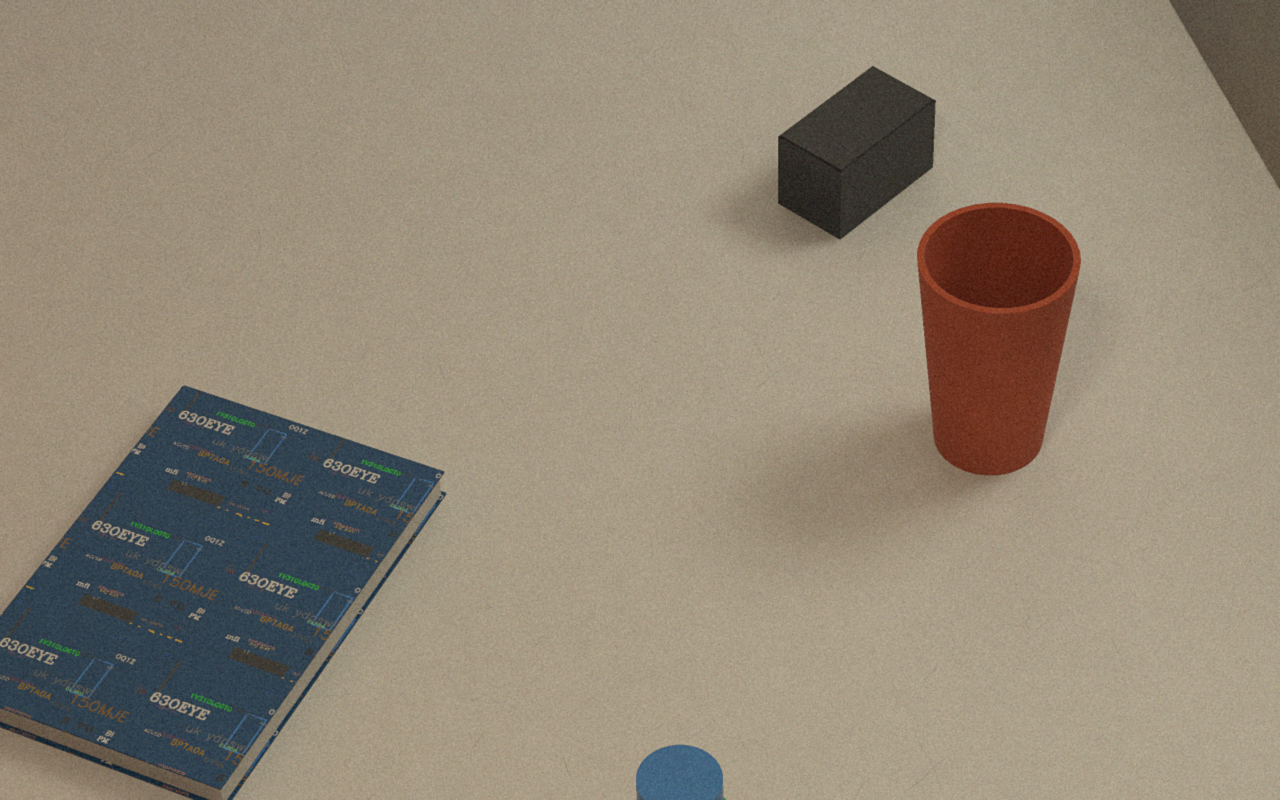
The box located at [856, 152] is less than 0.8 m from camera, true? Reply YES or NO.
NO
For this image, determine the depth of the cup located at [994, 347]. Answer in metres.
1.42 m
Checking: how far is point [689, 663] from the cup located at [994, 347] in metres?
0.17 m
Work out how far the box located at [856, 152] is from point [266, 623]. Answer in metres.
0.35 m
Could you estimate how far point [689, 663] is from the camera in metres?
1.41 m
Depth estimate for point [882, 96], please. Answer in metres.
1.59 m
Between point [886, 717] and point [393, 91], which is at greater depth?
Point [393, 91]
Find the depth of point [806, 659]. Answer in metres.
1.41 m
